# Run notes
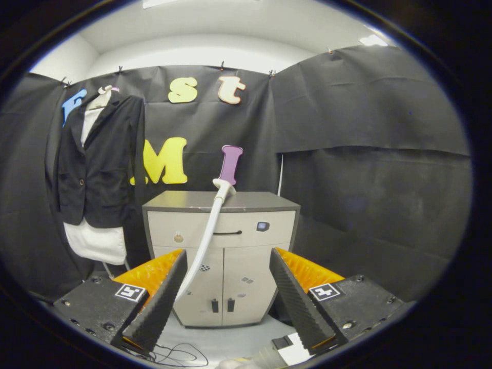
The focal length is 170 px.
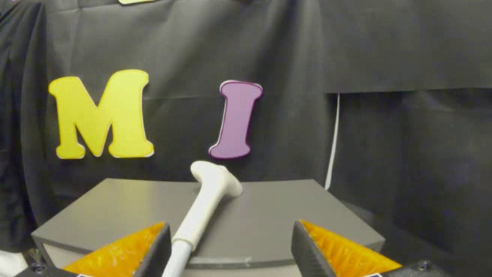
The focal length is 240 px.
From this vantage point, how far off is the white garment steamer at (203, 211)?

33.0 centimeters

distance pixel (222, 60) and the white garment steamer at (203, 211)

55.2 centimeters

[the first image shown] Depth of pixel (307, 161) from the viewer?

85.8 centimeters

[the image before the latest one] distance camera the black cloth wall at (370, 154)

52.7 centimeters

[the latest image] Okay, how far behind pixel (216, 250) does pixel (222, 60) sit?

43.3 centimeters

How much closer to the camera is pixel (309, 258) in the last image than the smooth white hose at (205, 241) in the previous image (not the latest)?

31.2 centimeters

